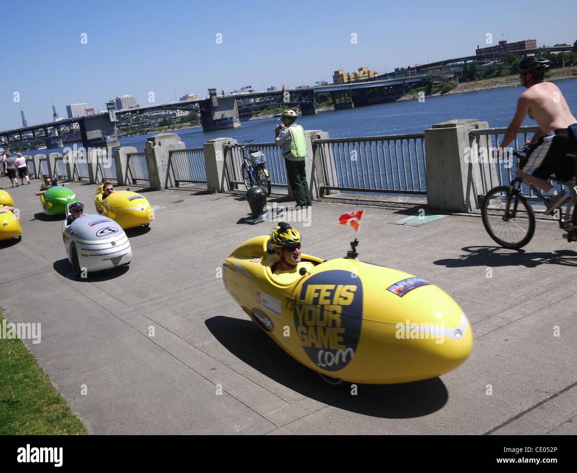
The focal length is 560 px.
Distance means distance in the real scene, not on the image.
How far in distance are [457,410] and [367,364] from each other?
718 mm

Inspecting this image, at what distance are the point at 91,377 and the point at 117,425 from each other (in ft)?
3.77

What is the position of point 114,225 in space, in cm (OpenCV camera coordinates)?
(-294, -18, 945)

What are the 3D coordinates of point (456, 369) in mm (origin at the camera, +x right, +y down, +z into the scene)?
(1374, 1084, 4579)

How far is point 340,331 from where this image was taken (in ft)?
13.9

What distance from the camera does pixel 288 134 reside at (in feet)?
38.8

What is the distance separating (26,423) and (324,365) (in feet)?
8.18

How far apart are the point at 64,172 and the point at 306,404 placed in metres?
30.1

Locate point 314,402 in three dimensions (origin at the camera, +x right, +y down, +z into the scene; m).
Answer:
(0.21, 1.32, 4.46)

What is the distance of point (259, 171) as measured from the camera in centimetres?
1481

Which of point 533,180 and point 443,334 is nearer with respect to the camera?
point 443,334

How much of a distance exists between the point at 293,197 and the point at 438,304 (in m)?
9.74

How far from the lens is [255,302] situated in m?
5.38

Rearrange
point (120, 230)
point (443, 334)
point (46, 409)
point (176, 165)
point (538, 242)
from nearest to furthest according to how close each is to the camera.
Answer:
point (443, 334) → point (46, 409) → point (538, 242) → point (120, 230) → point (176, 165)

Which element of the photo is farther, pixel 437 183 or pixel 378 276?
pixel 437 183

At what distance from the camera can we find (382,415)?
4132 millimetres

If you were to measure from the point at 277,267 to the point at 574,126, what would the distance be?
3712 mm

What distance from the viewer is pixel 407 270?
707 cm

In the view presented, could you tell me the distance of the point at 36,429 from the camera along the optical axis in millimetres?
4458

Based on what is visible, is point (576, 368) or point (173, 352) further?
point (173, 352)

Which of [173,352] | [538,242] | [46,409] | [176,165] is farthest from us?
[176,165]

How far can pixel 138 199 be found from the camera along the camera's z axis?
12.2 meters

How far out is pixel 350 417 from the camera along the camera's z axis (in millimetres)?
4159
